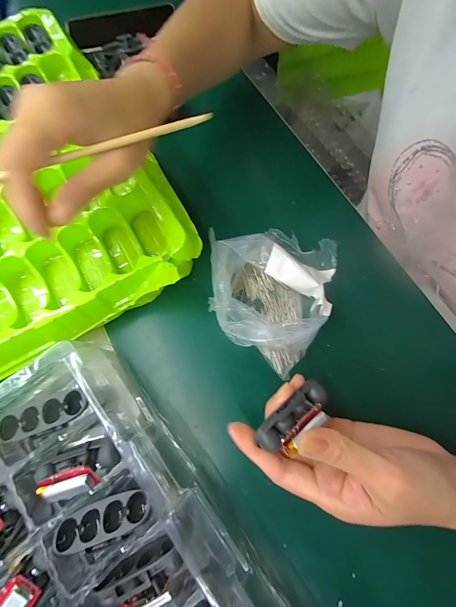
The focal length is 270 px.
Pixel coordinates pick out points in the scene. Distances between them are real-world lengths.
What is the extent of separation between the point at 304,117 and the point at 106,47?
2.760 feet

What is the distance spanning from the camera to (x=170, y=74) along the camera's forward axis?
0.210m

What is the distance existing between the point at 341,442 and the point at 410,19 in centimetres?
28.4

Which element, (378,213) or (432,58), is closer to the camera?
(432,58)

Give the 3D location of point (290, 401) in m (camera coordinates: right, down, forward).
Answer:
(0.045, 0.070, 0.191)

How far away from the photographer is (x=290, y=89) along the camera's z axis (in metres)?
0.934

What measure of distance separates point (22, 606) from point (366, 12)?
0.484 metres

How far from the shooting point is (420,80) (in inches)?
7.57

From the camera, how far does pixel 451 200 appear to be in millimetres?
216

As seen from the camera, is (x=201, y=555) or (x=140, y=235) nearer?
(x=201, y=555)

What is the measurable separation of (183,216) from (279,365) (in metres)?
0.169

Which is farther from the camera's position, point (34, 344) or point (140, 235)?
point (140, 235)

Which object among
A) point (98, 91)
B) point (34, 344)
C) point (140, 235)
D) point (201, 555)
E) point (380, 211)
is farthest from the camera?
point (380, 211)

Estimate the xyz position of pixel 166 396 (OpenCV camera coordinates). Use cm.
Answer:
(-5.6, 8.5, 24.7)

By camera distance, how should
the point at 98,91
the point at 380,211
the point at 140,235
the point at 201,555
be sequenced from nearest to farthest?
the point at 98,91, the point at 201,555, the point at 140,235, the point at 380,211

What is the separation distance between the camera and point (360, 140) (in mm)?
878

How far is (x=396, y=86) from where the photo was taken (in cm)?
21.3

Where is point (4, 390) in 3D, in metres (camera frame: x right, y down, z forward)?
(-0.158, 0.062, 0.191)

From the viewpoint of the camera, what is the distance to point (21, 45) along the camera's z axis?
324 mm

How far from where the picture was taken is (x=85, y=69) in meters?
0.321

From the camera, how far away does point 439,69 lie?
7.12 inches

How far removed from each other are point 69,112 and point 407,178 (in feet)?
0.878

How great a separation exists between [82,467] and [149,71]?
290 mm
